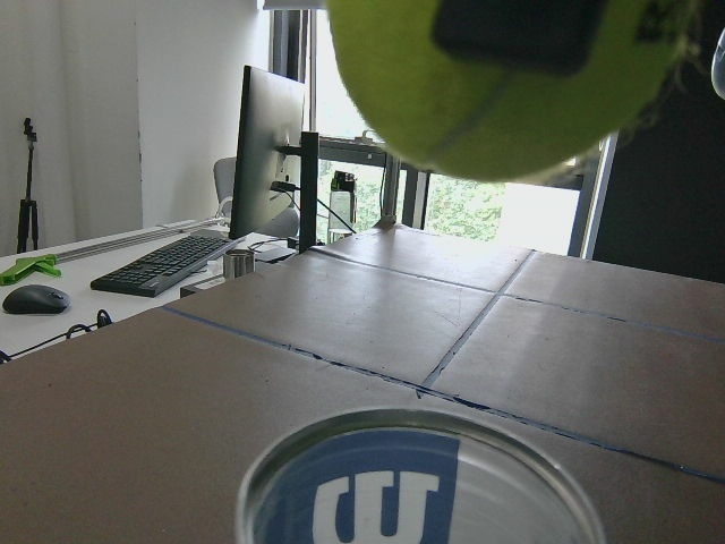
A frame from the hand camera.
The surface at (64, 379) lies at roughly 54 cm from the camera.
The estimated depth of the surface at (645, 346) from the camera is 76 cm.
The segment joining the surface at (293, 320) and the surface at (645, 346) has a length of 51 cm.
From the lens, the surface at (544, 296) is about 94 cm away.
